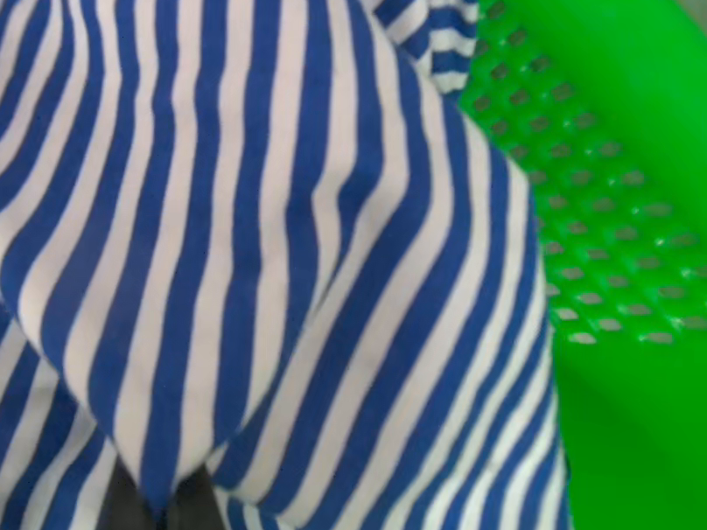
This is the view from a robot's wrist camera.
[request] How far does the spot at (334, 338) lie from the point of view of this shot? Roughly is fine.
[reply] approximately 108 millimetres
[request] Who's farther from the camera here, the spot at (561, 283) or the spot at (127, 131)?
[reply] the spot at (561, 283)
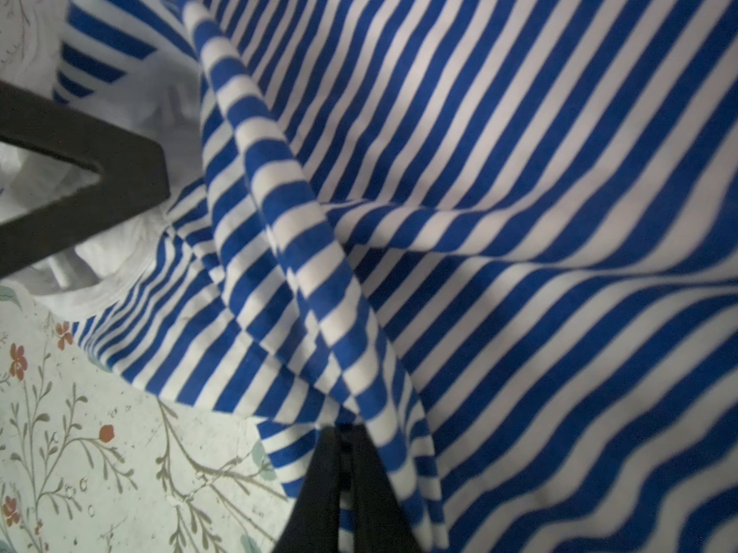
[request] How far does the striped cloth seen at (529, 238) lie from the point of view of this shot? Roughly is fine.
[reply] approximately 79 millimetres
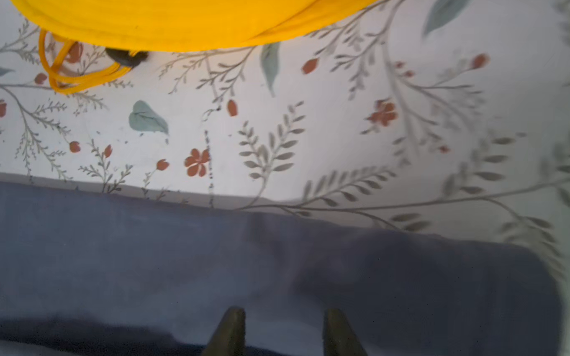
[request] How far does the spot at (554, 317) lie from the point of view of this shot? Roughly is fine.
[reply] approximately 122 millimetres
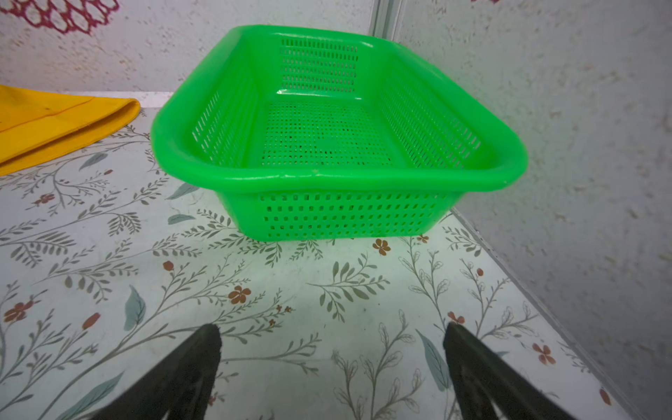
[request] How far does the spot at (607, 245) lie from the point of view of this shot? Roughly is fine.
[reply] approximately 197 millimetres
